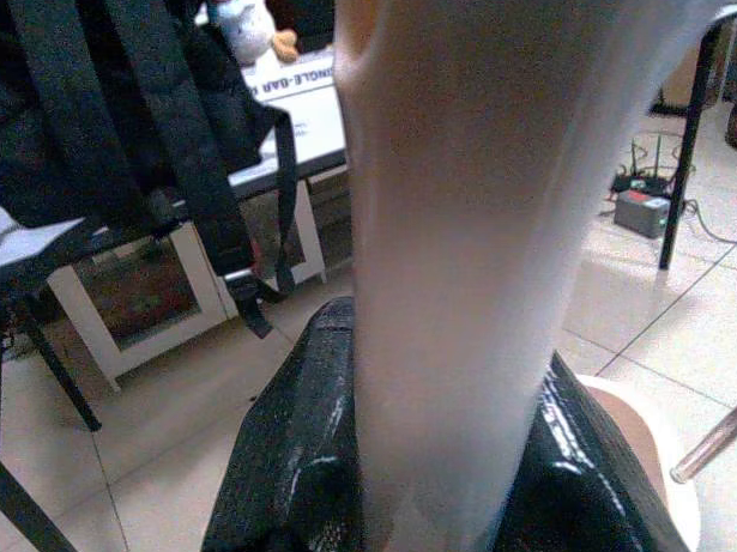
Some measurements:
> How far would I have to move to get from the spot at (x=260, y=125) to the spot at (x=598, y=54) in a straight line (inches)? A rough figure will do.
22 in
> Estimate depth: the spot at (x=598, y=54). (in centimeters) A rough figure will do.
4 cm
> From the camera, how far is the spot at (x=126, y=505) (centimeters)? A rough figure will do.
97 cm
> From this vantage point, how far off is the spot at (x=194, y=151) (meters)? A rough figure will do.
0.42 m
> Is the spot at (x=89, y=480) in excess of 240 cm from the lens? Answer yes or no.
no
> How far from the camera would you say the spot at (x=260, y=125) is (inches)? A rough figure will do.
22 in
